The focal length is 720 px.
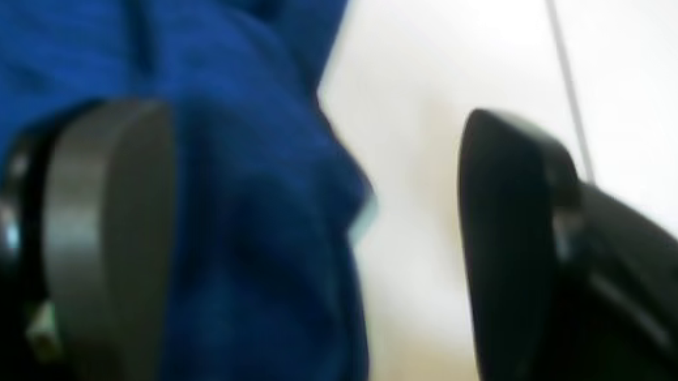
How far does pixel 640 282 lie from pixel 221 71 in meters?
0.118

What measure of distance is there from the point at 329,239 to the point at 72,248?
0.300 feet

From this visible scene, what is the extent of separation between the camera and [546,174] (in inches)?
3.45

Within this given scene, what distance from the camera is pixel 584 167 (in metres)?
0.160

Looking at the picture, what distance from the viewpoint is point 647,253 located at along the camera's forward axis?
3.18 inches

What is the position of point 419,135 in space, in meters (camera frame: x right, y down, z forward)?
(0.019, -0.013, 0.169)

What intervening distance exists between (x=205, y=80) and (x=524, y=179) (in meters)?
0.098

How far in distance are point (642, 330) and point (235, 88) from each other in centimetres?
11.8

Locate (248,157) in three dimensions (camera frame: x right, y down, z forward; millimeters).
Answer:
(-21, -8, 168)

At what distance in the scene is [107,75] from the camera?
0.182 m

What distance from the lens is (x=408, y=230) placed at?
0.171 m

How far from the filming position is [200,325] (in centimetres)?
17.1

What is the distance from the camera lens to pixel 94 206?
0.083m

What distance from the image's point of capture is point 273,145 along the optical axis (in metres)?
0.168

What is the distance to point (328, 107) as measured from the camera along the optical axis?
0.174 metres

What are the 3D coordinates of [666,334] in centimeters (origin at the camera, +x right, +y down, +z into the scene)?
(3.2, 1.4, 7.0)
